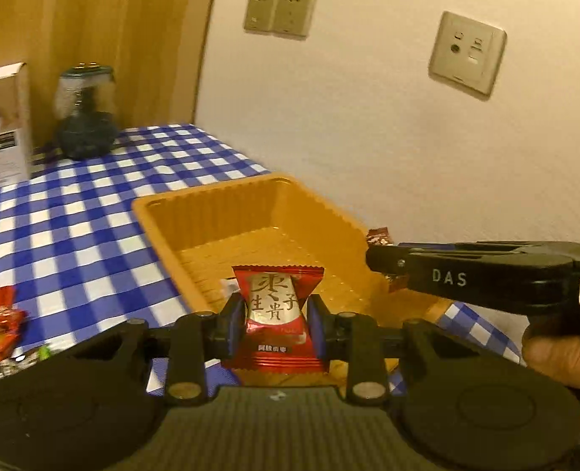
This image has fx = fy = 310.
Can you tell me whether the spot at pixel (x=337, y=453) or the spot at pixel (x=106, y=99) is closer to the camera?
spot at pixel (x=337, y=453)

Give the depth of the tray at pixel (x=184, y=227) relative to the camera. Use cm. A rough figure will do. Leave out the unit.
34

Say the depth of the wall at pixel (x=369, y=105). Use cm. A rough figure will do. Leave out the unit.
40

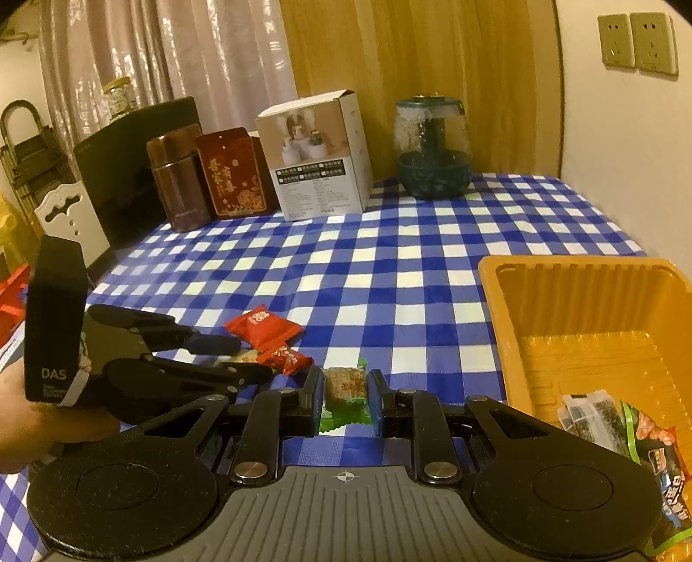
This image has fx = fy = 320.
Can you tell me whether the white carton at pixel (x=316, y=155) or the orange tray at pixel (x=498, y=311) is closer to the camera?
orange tray

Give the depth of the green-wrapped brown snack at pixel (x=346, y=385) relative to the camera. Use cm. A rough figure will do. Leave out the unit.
13

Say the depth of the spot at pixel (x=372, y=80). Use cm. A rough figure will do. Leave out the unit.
47

